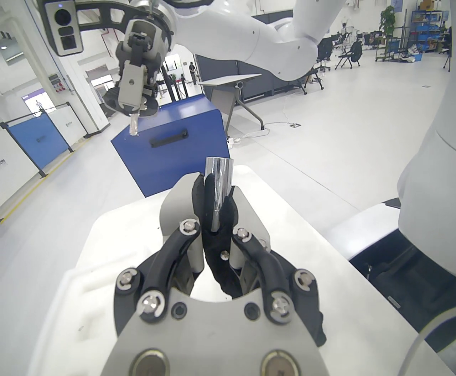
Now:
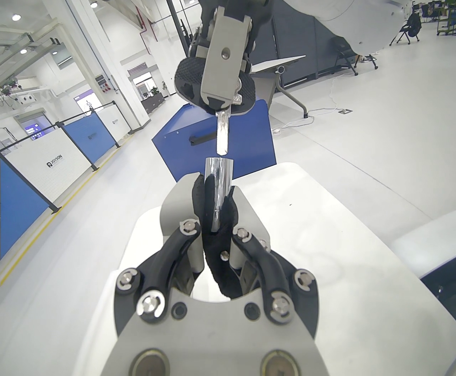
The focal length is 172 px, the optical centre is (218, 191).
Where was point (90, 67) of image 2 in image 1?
[43, 65]
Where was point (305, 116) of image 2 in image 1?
[261, 128]
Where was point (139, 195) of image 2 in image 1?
[96, 203]
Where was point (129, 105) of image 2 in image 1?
[86, 108]
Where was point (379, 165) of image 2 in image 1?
[321, 171]
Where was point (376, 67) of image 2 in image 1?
[322, 88]
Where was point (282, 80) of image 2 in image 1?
[242, 95]
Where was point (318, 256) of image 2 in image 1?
hidden
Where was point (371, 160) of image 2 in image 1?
[315, 167]
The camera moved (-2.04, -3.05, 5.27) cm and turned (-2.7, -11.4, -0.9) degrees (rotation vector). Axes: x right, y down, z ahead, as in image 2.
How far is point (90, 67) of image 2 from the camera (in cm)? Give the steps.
In image 1: (43, 65)
Lens distortion: too large to triangulate
Estimated depth ≈ 433.8 cm
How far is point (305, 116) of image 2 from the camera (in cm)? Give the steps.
In image 1: (261, 128)
Lens distortion: small
With the camera's turn undone = (261, 128) rotated by (2.7, 11.4, 0.9) degrees = (302, 114)
Parallax in x = 302 - 305 = -3 px, too small to triangulate
Estimated depth ≈ 227.2 cm
